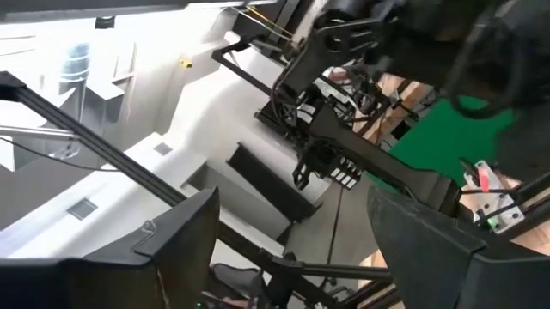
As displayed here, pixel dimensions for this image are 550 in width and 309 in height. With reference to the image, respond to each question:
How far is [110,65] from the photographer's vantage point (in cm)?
243.7

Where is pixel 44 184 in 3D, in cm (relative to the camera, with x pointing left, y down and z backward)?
(250.6, 34.5, -302.6)

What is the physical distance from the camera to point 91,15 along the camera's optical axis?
4.605 ft

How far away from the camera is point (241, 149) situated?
16.508 ft

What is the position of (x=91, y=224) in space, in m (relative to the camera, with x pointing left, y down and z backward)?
(2.287, 0.905, -3.488)

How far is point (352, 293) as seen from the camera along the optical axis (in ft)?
2.383

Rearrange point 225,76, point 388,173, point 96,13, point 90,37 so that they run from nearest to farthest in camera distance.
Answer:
point 388,173 < point 96,13 < point 90,37 < point 225,76

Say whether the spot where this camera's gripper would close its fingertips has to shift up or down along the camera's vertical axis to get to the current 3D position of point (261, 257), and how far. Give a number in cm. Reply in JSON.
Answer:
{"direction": "down", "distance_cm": 23.4}

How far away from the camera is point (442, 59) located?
24.2cm

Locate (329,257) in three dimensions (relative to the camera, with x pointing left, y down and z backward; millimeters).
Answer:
(-651, 1215, -3216)

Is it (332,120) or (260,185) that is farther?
(260,185)

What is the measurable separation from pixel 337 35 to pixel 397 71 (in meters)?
0.069

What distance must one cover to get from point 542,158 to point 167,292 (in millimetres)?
266

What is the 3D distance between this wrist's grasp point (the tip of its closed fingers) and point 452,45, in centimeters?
21.8

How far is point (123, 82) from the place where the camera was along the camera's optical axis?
289.9 cm

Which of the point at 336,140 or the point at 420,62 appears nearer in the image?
the point at 420,62

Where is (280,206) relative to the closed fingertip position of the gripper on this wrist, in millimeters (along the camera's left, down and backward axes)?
(-123, 951, -4942)

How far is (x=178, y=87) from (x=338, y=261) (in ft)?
10.438

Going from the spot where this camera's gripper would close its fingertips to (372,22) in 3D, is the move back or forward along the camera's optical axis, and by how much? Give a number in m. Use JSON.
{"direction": "forward", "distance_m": 0.135}

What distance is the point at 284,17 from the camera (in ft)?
13.377

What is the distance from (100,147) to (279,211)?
184.20 inches

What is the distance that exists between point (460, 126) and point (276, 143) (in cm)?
366.4

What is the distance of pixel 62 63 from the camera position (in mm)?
1859

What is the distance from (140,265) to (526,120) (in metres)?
0.280

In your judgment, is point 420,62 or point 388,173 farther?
point 388,173

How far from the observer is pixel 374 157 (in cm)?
49.9

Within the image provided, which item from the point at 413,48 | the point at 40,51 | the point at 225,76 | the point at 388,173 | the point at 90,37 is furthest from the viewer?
the point at 225,76
